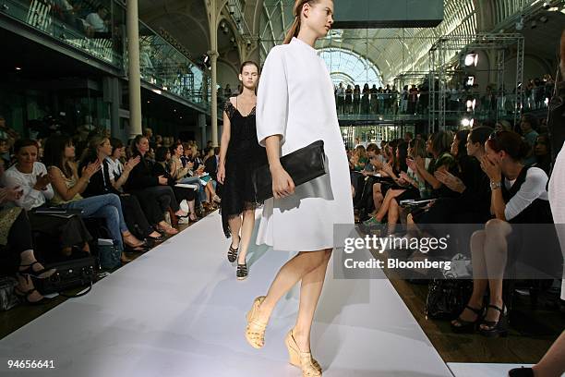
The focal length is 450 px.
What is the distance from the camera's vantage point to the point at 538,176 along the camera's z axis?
270 centimetres

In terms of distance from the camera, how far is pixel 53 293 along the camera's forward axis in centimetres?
345

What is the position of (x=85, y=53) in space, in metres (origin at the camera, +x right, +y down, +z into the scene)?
(-3.79, -2.60, 8.68)

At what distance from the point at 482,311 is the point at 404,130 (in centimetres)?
1501

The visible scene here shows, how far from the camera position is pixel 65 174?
4.38 metres

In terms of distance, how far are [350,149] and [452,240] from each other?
1366 cm

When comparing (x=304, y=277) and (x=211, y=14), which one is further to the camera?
(x=211, y=14)

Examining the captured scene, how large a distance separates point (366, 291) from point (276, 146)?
195cm

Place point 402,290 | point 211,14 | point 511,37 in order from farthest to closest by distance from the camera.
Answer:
point 211,14 → point 511,37 → point 402,290

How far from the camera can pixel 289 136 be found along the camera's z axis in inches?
78.1

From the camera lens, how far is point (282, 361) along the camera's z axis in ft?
7.32

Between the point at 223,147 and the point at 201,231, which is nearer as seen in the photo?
the point at 223,147

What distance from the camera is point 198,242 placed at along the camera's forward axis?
219 inches

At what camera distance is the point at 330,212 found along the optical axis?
1.96 metres

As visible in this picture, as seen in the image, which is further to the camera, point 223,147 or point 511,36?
point 511,36

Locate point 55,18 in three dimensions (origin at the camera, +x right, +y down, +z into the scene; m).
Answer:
(-3.88, -2.90, 7.71)

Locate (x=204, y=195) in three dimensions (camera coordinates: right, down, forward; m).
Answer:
(-1.63, 0.14, 9.45)

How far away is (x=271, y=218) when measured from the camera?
6.83ft

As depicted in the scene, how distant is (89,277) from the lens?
366cm

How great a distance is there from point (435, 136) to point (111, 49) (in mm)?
7706

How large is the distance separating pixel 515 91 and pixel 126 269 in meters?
11.2

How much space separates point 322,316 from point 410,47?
21794 mm

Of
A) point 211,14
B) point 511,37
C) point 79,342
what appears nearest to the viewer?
point 79,342
